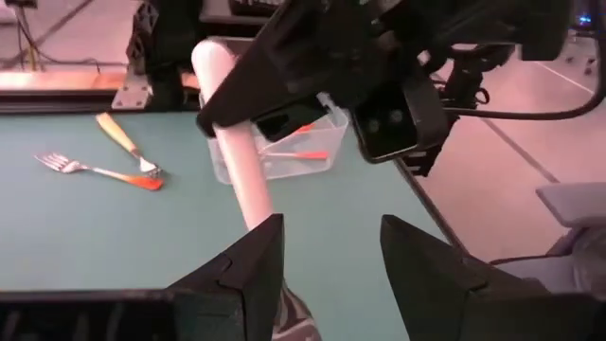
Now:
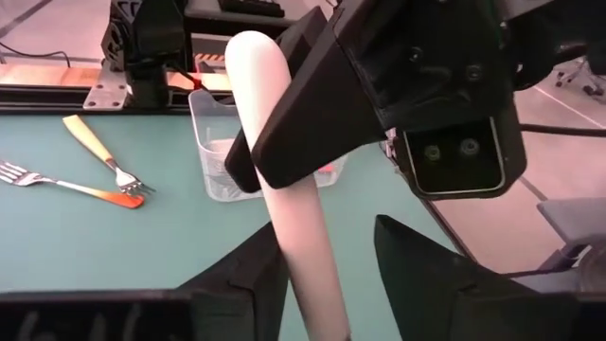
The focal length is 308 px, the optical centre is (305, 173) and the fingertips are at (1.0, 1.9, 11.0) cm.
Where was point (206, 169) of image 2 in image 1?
[214, 156]
